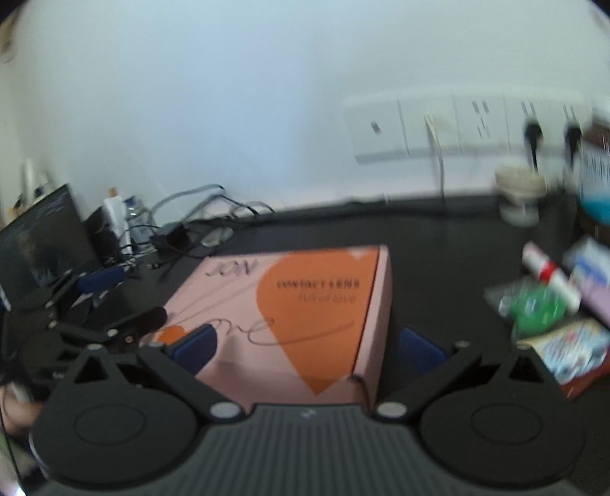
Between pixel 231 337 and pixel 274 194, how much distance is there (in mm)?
401

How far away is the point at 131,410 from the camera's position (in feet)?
0.16

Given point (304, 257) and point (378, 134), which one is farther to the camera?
point (378, 134)

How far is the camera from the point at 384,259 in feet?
0.64

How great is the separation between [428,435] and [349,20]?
48.1 cm

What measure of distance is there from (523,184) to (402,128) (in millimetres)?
201

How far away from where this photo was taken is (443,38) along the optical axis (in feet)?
0.92

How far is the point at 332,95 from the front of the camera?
1.283 feet

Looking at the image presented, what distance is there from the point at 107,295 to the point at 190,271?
0.20 meters

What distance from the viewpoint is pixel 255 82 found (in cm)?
41.2

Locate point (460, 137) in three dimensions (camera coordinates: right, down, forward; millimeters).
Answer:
(235, -185, 355)

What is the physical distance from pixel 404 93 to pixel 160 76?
19.14 inches

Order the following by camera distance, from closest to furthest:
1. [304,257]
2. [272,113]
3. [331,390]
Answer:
[331,390] < [304,257] < [272,113]

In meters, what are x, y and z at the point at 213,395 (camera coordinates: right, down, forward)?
(-0.023, 0.034, 0.062)

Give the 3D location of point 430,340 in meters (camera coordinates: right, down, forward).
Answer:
(0.047, 0.031, 0.098)

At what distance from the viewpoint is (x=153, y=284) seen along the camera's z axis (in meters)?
0.40

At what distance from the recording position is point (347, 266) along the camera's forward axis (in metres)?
0.20

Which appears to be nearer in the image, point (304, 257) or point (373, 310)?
point (373, 310)

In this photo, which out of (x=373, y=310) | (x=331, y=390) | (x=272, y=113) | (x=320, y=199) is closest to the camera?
(x=331, y=390)

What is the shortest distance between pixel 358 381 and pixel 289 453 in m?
0.08

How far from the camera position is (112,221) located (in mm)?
654

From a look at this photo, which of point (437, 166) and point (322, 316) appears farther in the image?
point (437, 166)

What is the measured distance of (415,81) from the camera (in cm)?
33.7
